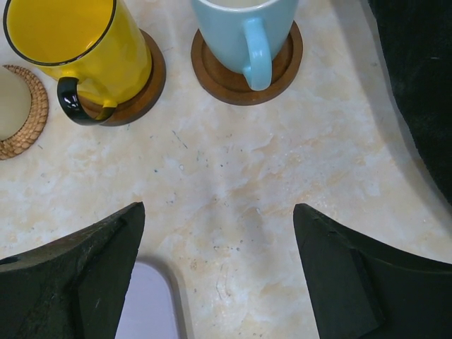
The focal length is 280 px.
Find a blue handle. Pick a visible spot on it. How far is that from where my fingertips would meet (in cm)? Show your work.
Where the fingertips would meet: at (219, 209), depth ≈ 14.9 cm
Blue handle: at (258, 72), depth ≈ 17.3 cm
Ahead = object depth - fingertip depth = 17.3 - 14.9 = 2.4 cm
Right of the fingertips ≈ 2.4 cm
Down from the fingertips ≈ -8.2 cm
Straight-line distance = √(ahead² + right² + down²) = √(2.4² + 2.4² + (-8.2)²) = 8.9 cm
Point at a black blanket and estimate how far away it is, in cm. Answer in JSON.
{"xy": [414, 27], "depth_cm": 19.7}
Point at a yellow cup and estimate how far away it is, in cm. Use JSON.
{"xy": [79, 40], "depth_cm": 26.3}
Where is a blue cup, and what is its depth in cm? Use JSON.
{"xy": [245, 32], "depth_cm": 17.3}
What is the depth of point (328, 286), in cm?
10.3
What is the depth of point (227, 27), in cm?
18.1
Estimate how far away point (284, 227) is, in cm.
25.0
